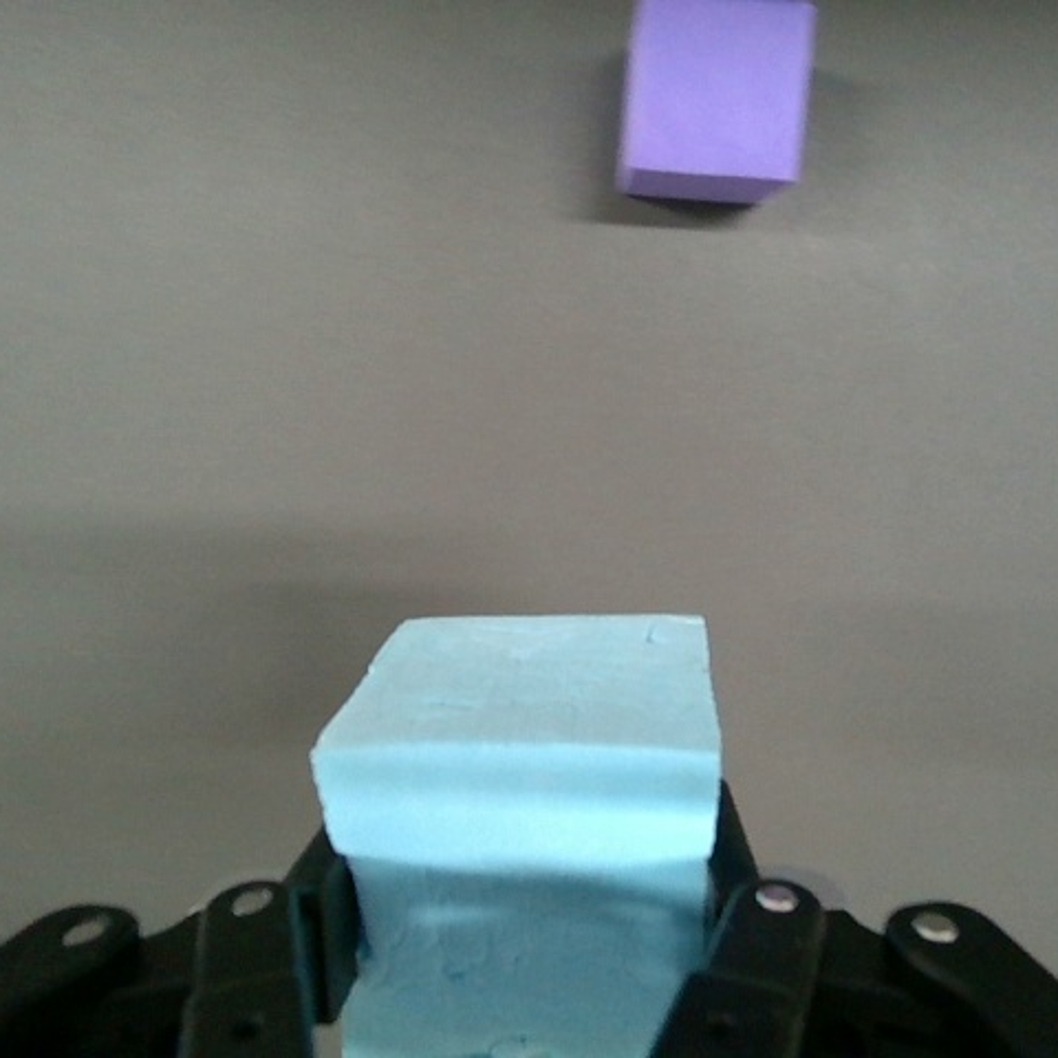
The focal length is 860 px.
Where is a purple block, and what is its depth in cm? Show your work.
Pixel: (715, 102)
Edges: (624, 91), (804, 106)
Apparent size = √((804 - 624)² + (106 - 91)²) = 181 px
Physical size ≈ 6.6 cm
Depth = focal length · physical size / apparent size = 860 · 6.6 / 181 = 31.4 cm
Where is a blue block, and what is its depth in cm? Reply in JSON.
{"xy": [521, 750], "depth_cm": 11.7}
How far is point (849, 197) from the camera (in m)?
0.368
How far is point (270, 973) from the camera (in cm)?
9.6
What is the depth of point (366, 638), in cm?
40.9
